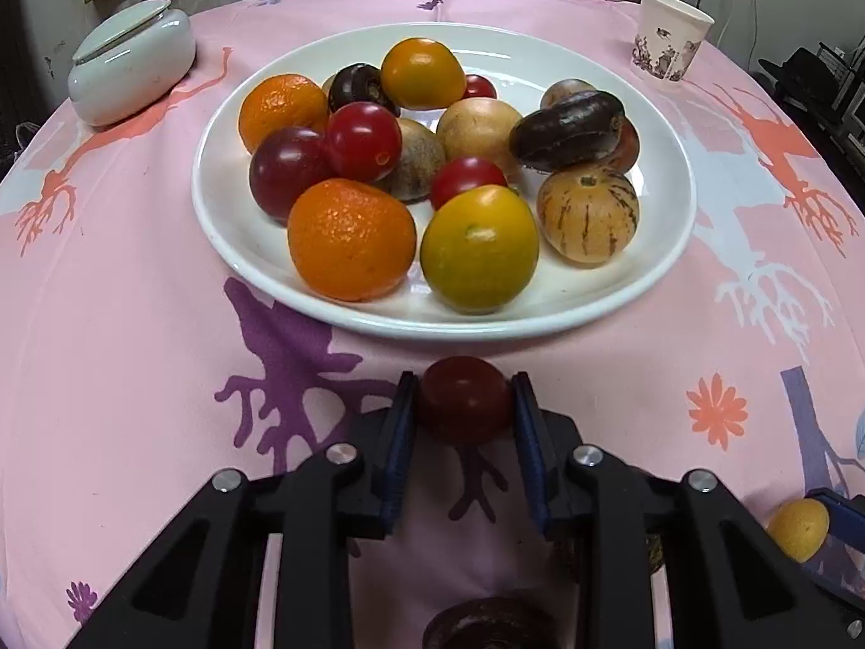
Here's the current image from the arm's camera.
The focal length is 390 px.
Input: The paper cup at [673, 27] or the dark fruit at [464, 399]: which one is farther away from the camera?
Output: The paper cup is the farther one.
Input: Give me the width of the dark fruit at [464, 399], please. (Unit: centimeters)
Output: Something like 2.8 cm.
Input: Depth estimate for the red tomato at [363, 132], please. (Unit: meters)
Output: The red tomato at [363, 132] sits about 0.124 m away.
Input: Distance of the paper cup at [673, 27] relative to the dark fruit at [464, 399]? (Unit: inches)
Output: About 13.1 in apart.
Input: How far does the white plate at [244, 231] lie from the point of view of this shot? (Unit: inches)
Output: I'd estimate 5.3 in.
